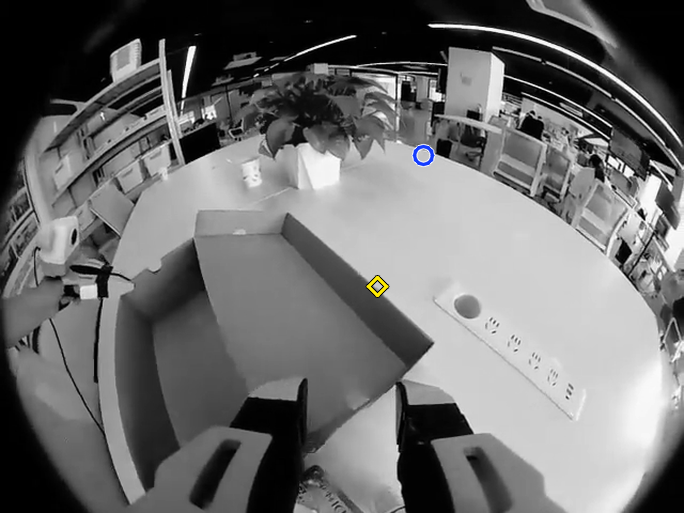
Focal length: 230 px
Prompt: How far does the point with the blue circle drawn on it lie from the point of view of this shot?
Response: 29.4 inches

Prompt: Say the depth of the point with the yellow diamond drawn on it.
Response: 12.3 inches

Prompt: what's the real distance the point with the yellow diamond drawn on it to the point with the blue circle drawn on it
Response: 27.2 inches

